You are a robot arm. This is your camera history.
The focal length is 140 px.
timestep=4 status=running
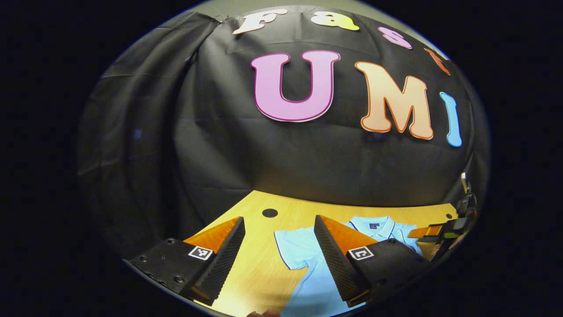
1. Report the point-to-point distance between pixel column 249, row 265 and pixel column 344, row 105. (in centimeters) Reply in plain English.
From pixel column 249, row 265 to pixel column 344, row 105 it is 53.6 centimetres.
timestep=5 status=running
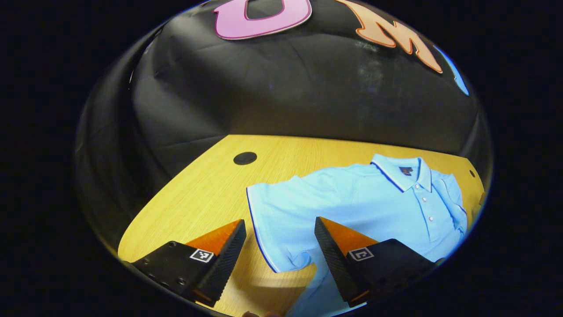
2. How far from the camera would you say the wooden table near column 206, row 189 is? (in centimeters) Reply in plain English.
In camera coordinates, the wooden table near column 206, row 189 has a depth of 20.5 centimetres.
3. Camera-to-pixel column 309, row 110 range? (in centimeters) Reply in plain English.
In this image, the depth of pixel column 309, row 110 is roughly 29.8 centimetres.
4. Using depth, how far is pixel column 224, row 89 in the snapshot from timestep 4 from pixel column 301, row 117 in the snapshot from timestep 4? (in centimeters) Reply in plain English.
Between pixel column 224, row 89 in the snapshot from timestep 4 and pixel column 301, row 117 in the snapshot from timestep 4, the distance is 33.6 centimetres.
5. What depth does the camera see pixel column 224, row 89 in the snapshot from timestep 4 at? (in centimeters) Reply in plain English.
The estimated depth of pixel column 224, row 89 in the snapshot from timestep 4 from the camera is 45.0 centimetres.
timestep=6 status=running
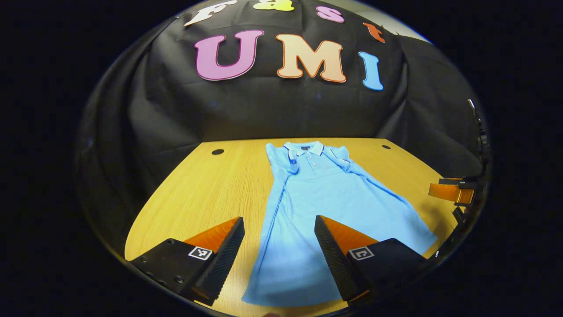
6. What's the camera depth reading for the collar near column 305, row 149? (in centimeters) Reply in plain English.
Along the camera's viewing axis, the collar near column 305, row 149 is 52.2 centimetres out.
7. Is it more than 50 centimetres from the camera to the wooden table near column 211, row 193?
nope
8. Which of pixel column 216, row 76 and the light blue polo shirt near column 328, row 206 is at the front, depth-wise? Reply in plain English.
In this photo, of pixel column 216, row 76 and the light blue polo shirt near column 328, row 206, the one closer to the camera is the light blue polo shirt near column 328, row 206.
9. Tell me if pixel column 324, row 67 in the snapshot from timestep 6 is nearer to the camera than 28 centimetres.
nope
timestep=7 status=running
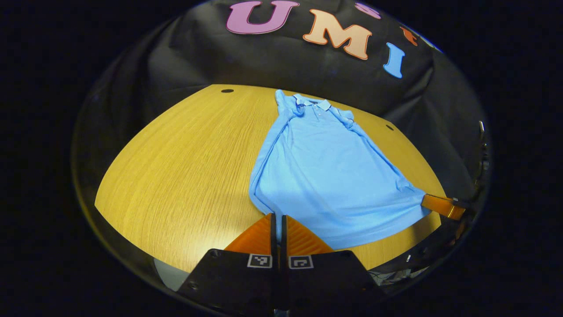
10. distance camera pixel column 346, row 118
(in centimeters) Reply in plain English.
The picture puts pixel column 346, row 118 at a depth of 39.7 centimetres.
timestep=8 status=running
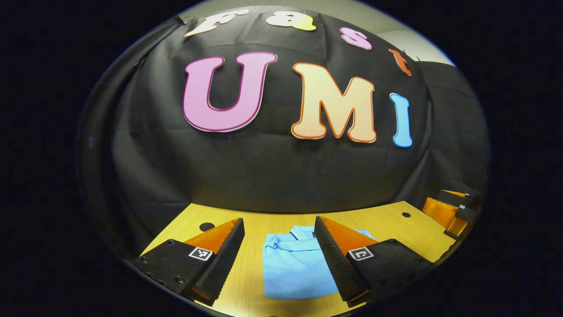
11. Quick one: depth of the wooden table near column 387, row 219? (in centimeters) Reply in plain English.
The z-distance from the camera to the wooden table near column 387, row 219 is 39.4 centimetres.
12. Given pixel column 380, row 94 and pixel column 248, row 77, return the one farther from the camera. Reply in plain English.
Of pixel column 380, row 94 and pixel column 248, row 77, the more distant from the viewpoint is pixel column 380, row 94.
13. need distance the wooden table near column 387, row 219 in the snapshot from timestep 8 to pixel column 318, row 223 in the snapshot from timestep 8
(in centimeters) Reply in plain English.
The wooden table near column 387, row 219 in the snapshot from timestep 8 and pixel column 318, row 223 in the snapshot from timestep 8 sit about 50.7 centimetres from each other.
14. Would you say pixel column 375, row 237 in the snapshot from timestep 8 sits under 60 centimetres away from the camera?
yep
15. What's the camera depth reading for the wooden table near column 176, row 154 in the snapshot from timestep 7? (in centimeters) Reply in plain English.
Along the camera's viewing axis, the wooden table near column 176, row 154 in the snapshot from timestep 7 is 20.0 centimetres out.
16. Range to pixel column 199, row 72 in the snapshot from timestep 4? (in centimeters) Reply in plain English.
The distance between the lens and pixel column 199, row 72 in the snapshot from timestep 4 is 46.1 centimetres.
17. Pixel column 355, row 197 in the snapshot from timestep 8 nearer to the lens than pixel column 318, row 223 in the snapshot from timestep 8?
nope
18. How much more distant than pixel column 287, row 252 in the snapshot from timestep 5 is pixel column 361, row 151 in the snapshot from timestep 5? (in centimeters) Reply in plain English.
The distance from the camera to pixel column 361, row 151 in the snapshot from timestep 5 exceeds that to pixel column 287, row 252 in the snapshot from timestep 5 by 16.9 centimetres.
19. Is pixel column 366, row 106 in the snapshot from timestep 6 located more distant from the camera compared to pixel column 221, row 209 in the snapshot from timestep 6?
yep
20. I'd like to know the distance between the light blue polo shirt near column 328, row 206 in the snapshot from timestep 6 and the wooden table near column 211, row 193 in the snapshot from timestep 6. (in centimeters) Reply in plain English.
Measured point to point, the light blue polo shirt near column 328, row 206 in the snapshot from timestep 6 and the wooden table near column 211, row 193 in the snapshot from timestep 6 are 26.5 centimetres apart.
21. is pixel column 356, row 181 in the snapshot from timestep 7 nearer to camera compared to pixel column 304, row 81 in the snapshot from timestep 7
yep
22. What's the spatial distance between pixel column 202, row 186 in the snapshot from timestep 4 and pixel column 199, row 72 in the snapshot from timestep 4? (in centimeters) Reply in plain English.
The 3D distance between pixel column 202, row 186 in the snapshot from timestep 4 and pixel column 199, row 72 in the snapshot from timestep 4 comes to 62.5 centimetres.
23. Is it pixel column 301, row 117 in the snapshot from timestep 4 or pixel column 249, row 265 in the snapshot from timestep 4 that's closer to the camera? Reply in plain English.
Between pixel column 301, row 117 in the snapshot from timestep 4 and pixel column 249, row 265 in the snapshot from timestep 4, the one closer to the camera is pixel column 249, row 265 in the snapshot from timestep 4.
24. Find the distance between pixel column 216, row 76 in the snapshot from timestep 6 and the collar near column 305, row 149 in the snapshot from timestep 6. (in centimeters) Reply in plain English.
Pixel column 216, row 76 in the snapshot from timestep 6 and the collar near column 305, row 149 in the snapshot from timestep 6 sit about 49.8 centimetres from each other.
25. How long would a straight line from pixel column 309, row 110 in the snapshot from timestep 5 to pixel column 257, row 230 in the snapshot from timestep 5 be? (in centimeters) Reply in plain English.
The segment joining pixel column 309, row 110 in the snapshot from timestep 5 and pixel column 257, row 230 in the snapshot from timestep 5 has a length of 28.6 centimetres.
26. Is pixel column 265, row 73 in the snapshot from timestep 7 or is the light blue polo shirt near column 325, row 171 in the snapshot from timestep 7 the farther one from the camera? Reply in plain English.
Of pixel column 265, row 73 in the snapshot from timestep 7 and the light blue polo shirt near column 325, row 171 in the snapshot from timestep 7, the one with the larger depth is pixel column 265, row 73 in the snapshot from timestep 7.
